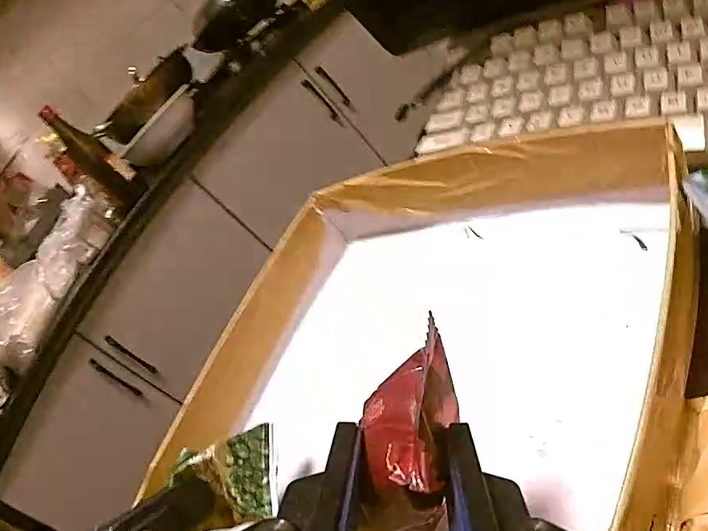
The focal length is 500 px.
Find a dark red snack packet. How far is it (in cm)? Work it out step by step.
Position in the image: (414, 403)
Edges: (363, 445), (438, 457)
Size in the image = √((438 - 363)² + (457 - 445)²) = 76 px
Real size ≈ 1.7 cm
Depth = focal length · real size / size in the image = 500 · 1.7 / 76 = 11.2 cm
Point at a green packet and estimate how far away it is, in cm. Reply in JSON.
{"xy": [236, 464], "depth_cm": 19.8}
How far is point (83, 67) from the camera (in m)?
1.089
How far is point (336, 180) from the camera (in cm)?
114.4
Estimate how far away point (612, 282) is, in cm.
18.7
